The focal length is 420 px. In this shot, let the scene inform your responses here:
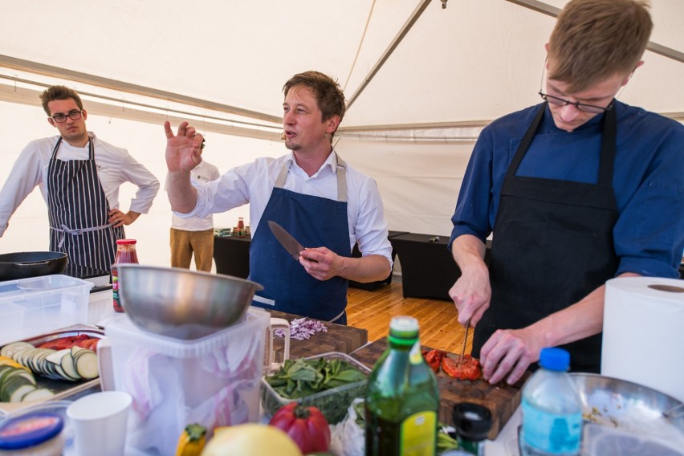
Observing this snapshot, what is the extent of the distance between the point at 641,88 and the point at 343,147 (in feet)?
14.4

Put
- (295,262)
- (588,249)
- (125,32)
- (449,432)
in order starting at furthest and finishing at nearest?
(125,32) → (295,262) → (588,249) → (449,432)

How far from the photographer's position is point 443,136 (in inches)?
226

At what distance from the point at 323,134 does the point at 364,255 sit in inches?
27.1

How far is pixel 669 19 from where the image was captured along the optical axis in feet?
10.5

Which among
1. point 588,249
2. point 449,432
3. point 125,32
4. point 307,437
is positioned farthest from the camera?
point 125,32

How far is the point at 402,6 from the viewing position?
408 centimetres

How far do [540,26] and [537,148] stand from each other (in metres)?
2.96

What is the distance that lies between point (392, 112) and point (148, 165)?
328 centimetres

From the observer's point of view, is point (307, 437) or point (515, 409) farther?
point (515, 409)

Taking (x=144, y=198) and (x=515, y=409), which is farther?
(x=144, y=198)

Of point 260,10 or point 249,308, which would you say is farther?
point 260,10

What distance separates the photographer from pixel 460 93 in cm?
495

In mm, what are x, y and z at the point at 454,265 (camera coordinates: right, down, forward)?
(1548, 512, 5801)

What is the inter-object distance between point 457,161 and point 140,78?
4.23m

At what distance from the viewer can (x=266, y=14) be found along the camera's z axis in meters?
3.96

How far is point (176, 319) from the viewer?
0.79 m

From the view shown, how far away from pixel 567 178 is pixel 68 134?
11.6 feet

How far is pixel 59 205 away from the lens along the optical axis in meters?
3.33

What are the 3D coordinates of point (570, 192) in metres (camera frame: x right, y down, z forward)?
(0.78, -0.12, 1.44)

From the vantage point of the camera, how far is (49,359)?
3.65 ft

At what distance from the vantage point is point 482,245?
1.70m

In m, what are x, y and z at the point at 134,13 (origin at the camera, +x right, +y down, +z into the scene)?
(-1.69, -1.75, 3.44)
